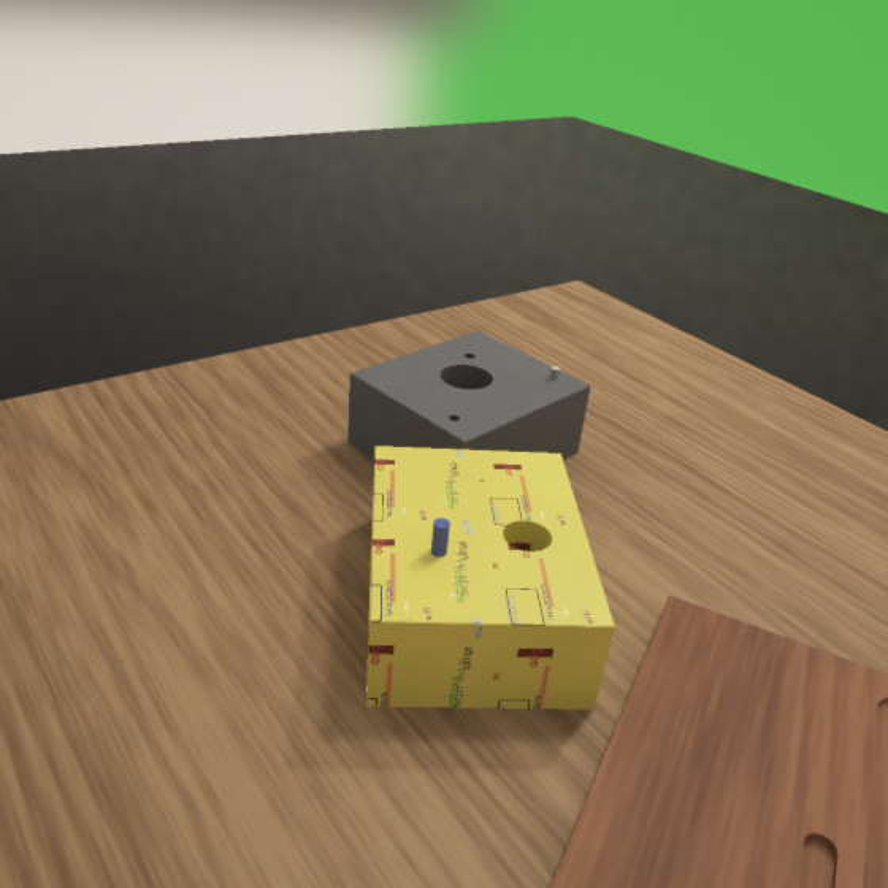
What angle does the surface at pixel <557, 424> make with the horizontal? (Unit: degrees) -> 90
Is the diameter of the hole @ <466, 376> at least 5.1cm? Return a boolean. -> false
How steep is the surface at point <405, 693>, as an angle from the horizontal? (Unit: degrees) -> 90
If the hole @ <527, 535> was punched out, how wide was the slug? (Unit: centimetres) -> 2.4
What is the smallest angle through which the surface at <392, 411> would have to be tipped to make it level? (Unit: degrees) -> 89
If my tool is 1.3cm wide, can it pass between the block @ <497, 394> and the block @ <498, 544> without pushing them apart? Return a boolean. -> false
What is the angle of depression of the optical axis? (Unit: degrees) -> 32
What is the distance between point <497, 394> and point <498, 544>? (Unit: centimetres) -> 14.7
